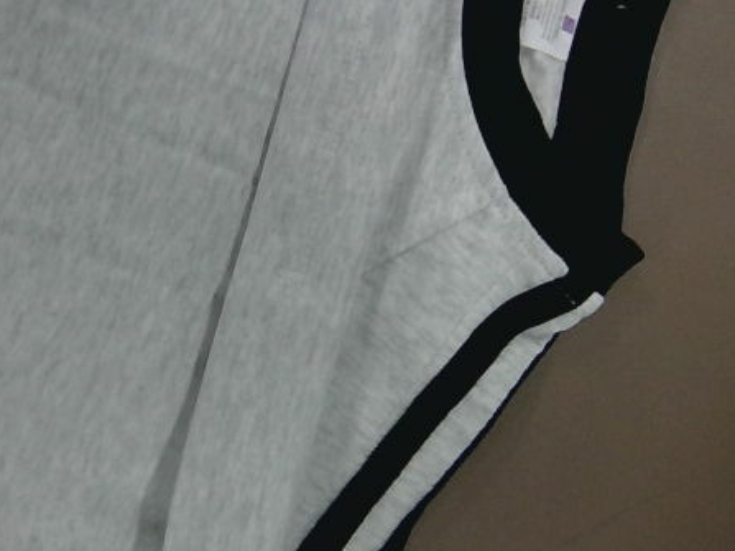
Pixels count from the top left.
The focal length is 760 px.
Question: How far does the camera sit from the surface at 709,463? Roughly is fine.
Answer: approx. 27 centimetres

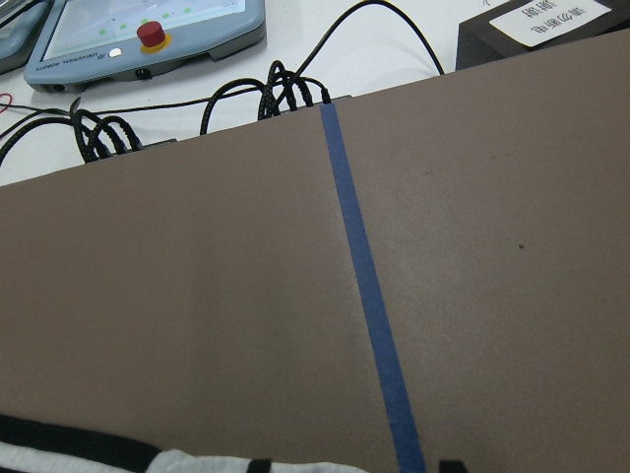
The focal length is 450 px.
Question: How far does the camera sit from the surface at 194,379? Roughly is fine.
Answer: approx. 21 centimetres

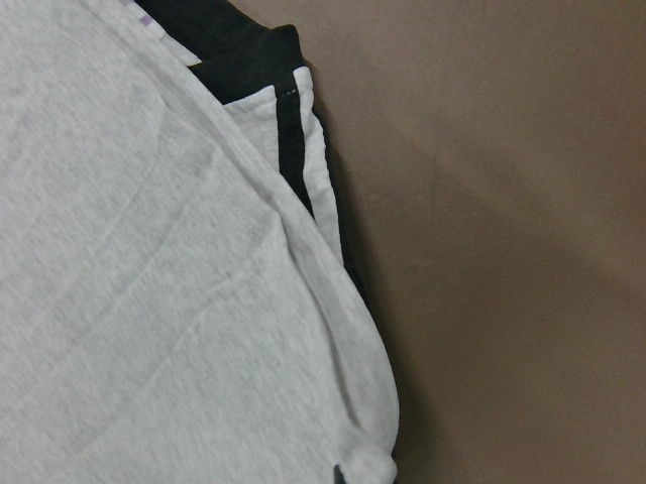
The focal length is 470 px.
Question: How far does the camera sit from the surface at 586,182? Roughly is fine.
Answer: approx. 19 centimetres

